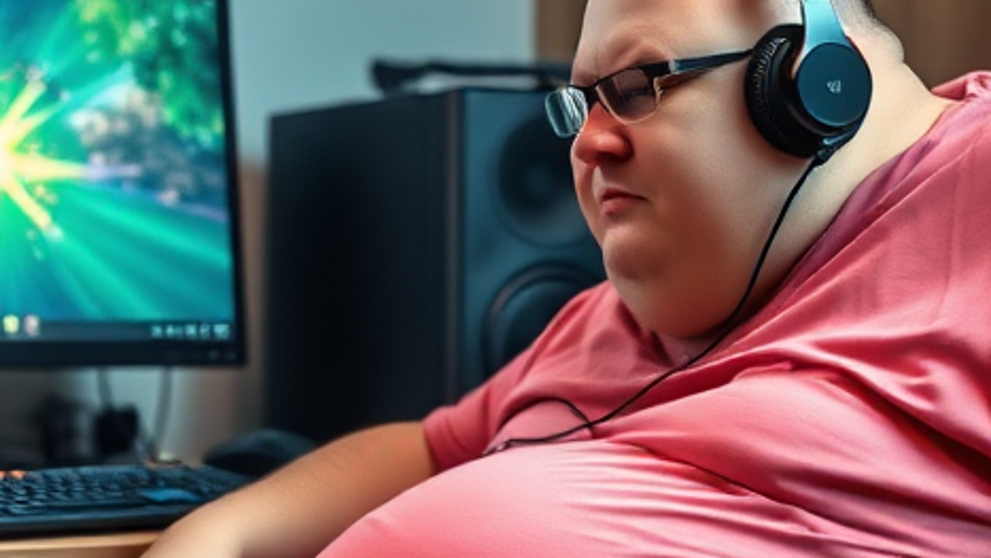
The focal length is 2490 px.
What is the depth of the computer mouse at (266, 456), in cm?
223.2
